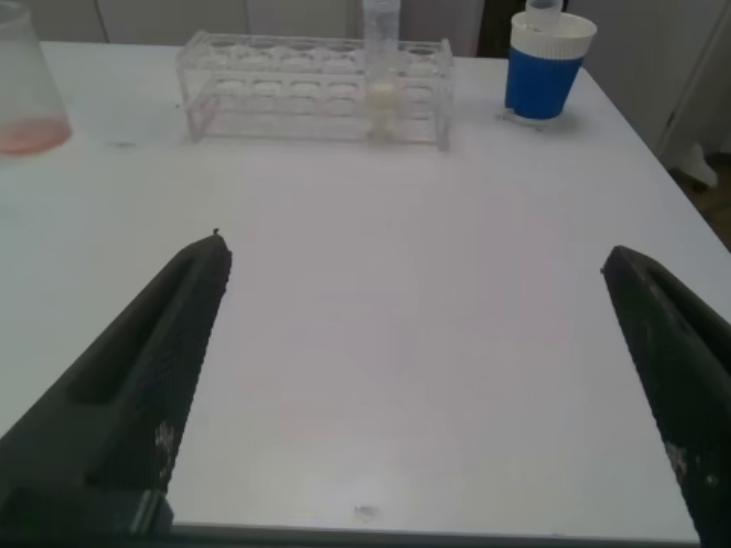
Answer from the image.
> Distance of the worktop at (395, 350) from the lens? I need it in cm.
28.3
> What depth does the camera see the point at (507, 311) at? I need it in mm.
308
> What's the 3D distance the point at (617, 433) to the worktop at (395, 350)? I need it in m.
0.122
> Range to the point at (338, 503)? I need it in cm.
21.9
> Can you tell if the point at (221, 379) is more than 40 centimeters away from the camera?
no
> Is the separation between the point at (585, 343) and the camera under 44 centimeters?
yes
